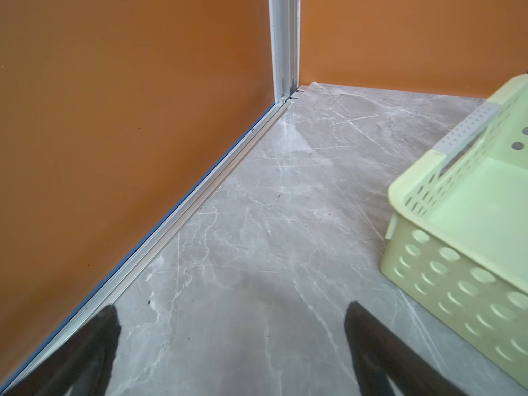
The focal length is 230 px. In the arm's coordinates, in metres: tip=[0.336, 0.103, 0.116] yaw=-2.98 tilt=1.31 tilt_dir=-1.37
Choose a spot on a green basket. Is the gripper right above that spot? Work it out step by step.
Green basket: at (458, 255)
Spot straight below the gripper: (254, 377)
Gap right in the picture ≈ 0.118 m
Gap up in the picture ≈ 0.031 m
Picture right, in the arm's axes = (cos(yaw), sin(yaw)) = (cos(-2.98), sin(-2.98)) = (-0.987, -0.161)
Picture up, in the arm's axes = (-sin(yaw), cos(yaw)) = (0.161, -0.987)
Move = gap right × picture right + gap up × picture up = 0.118 × (-0.987, -0.161) + 0.031 × (0.161, -0.987) = (-0.111, -0.050) m
Goal = tip + move = (0.336, 0.103) + (-0.111, -0.050) = (0.225, 0.053) m
Length of the move = √((-0.111)² + (-0.050)²) = 0.122 m
Lined up (within 0.02 m)? 0.122 ≥ 0.02, so no
